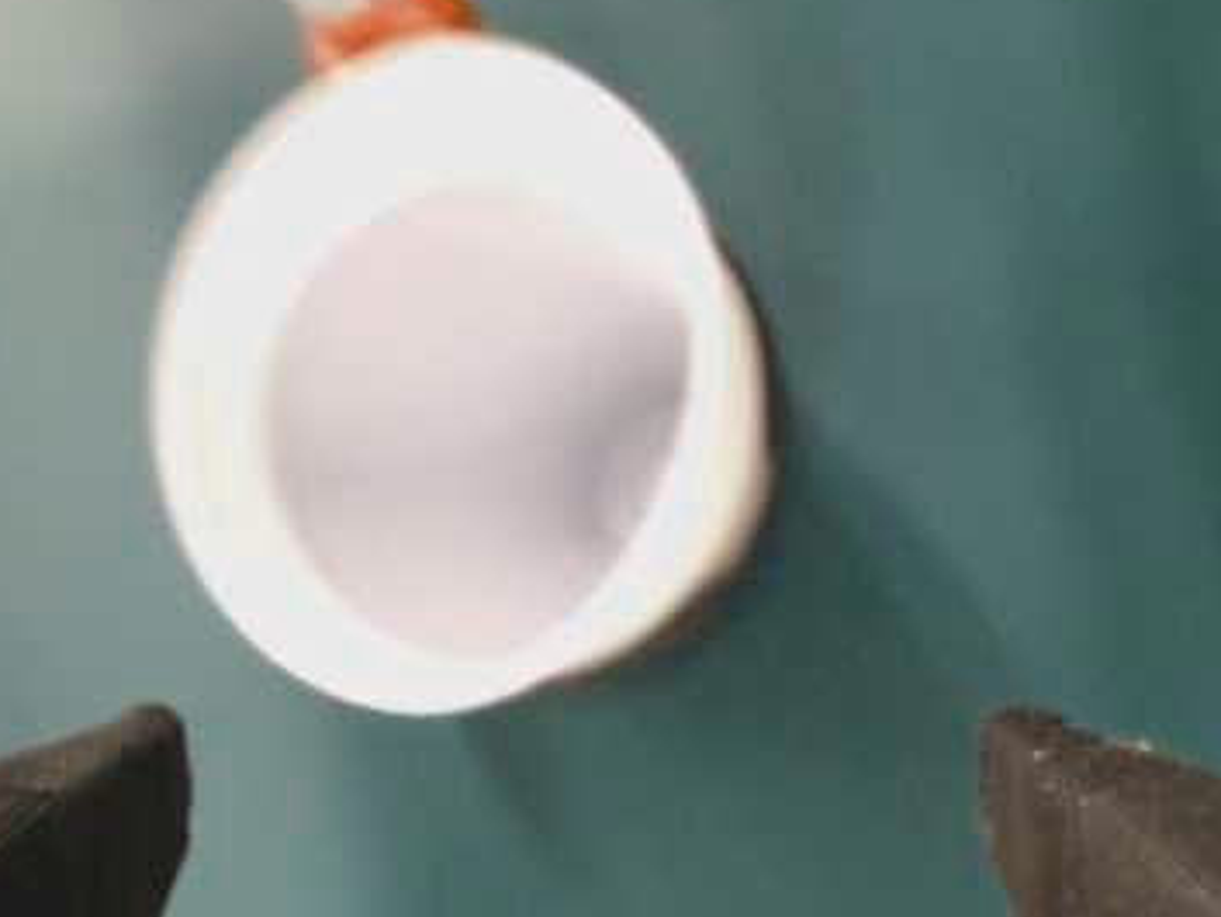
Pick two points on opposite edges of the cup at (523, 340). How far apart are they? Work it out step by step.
Real size ≈ 7.7 cm
Edge pixels: (169, 511), (718, 247)
Size in pixels = √((718 − 169)² + (511 − 247)²) = 609 px
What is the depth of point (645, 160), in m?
0.262
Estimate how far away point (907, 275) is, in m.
0.352
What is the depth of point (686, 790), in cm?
35.3
